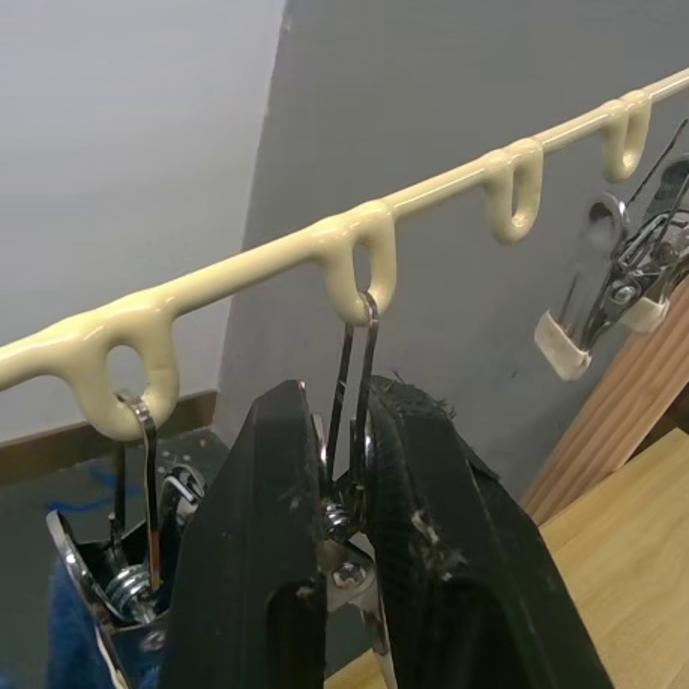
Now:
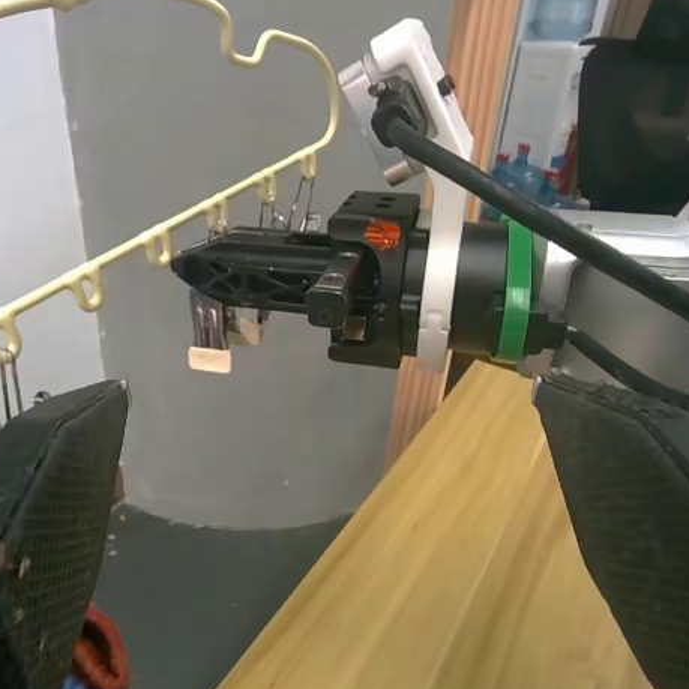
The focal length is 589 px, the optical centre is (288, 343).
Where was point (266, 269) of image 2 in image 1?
moved
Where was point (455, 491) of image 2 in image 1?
[621, 590]
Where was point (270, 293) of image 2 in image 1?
moved
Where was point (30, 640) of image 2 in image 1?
on the gripper
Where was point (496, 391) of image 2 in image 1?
out of view
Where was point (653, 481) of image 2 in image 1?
on the gripper
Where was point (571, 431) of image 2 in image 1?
on the gripper
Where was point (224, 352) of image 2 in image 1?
moved
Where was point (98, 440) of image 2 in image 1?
on the gripper
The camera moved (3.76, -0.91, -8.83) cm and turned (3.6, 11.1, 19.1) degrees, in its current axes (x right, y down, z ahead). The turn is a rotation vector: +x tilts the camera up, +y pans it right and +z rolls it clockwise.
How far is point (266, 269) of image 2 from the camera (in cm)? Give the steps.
Match in image 1: it moved, so can't triangulate
Depth by eye: about 21.4 cm
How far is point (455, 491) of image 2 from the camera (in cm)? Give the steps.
Match in image 1: (621, 590)
Lens distortion: too large to triangulate
Depth by eye: about 45.0 cm
